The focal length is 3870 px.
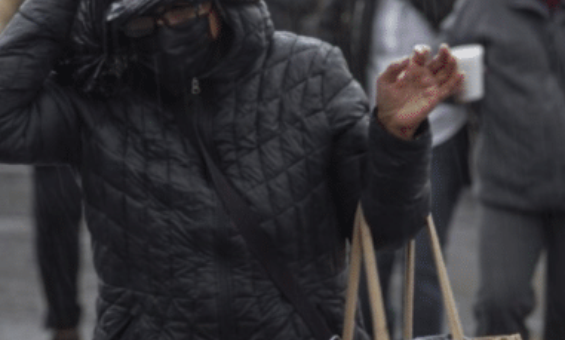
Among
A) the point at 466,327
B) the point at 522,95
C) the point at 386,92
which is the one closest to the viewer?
the point at 386,92

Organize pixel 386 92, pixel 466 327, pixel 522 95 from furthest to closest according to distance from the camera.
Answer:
pixel 466 327 → pixel 522 95 → pixel 386 92

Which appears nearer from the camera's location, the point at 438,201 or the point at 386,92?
the point at 386,92

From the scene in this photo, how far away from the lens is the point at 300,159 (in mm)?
6968

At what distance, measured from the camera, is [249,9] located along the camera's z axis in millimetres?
6732

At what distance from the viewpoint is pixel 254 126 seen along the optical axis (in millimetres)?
6965

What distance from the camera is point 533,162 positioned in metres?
10.9

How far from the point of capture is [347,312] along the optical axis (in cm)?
677

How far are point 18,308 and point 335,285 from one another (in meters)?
7.96

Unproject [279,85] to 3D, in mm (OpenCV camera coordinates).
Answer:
(-5, -153, 7032)

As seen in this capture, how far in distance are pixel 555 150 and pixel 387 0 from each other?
1.86m

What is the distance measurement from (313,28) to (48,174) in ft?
3.98

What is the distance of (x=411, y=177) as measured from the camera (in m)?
6.68

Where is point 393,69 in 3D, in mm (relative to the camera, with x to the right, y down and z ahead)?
(187, -169, 6508)

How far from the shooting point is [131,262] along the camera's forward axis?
23.0ft

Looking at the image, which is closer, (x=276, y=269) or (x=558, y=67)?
(x=276, y=269)

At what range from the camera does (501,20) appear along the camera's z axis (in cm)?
1119

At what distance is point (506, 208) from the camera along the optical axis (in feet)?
36.2

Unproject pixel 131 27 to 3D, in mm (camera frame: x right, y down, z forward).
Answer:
(-263, -248, 6731)

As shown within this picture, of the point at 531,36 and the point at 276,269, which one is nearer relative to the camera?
the point at 276,269

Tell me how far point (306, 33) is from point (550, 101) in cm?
245

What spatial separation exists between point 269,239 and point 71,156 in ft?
1.87

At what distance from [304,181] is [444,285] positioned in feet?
1.09
